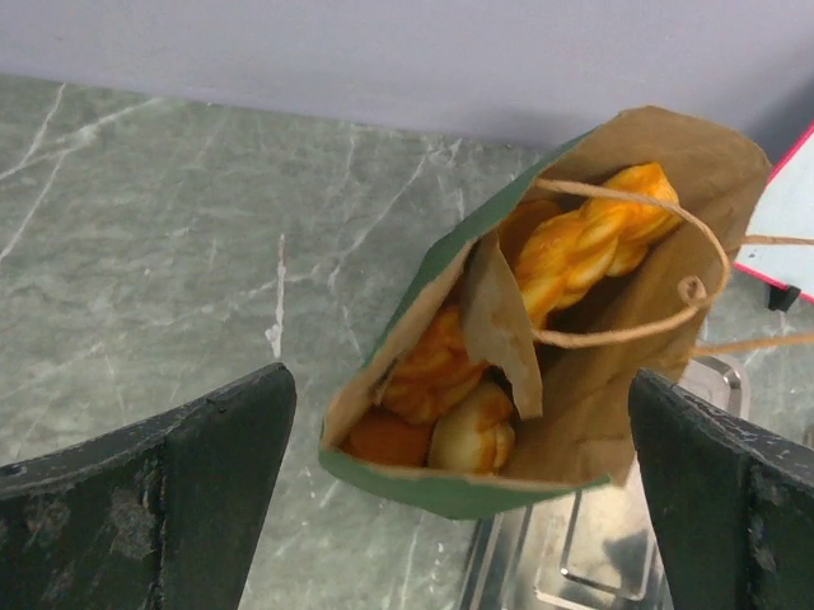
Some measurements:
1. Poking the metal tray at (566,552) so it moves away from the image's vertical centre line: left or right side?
left
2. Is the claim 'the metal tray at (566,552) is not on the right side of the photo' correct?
no
